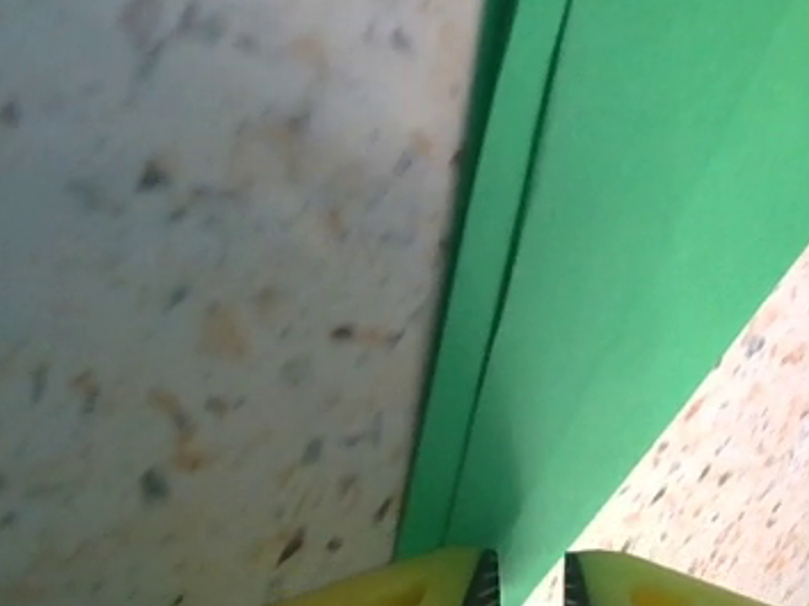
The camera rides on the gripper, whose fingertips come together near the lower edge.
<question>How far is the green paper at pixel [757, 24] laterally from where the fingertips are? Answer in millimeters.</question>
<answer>24 millimeters right</answer>
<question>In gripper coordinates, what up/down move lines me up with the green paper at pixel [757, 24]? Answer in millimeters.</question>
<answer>53 millimeters up</answer>
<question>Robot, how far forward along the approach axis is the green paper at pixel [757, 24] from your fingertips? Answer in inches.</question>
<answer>Approximately 1 inch</answer>
